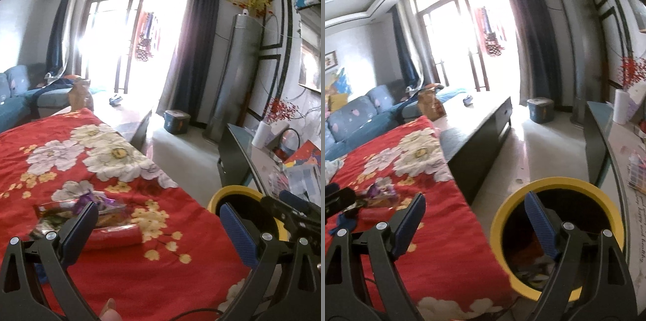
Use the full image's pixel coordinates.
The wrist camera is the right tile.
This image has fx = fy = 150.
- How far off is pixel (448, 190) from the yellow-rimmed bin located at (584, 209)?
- 31.5 cm.
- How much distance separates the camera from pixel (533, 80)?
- 166.2 cm.
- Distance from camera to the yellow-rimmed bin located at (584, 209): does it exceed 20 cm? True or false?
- True.
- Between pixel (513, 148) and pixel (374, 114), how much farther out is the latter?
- 73.6 cm.
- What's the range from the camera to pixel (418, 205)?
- 9.7 cm.
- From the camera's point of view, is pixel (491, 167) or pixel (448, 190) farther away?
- Pixel (491, 167).
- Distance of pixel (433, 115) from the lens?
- 107.2 cm.
